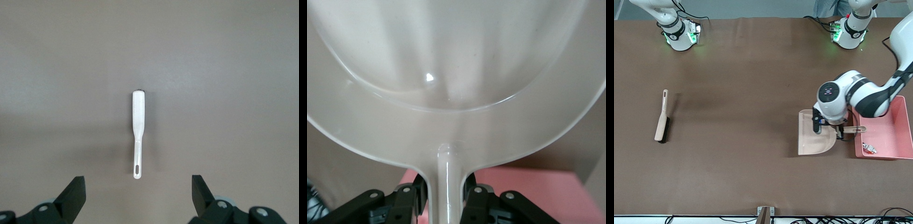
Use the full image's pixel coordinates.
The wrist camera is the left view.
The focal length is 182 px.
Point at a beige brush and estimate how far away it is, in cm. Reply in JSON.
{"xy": [138, 126], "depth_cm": 58.7}
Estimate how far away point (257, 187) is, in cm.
65.8
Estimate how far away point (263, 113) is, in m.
0.636
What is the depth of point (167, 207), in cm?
65.8
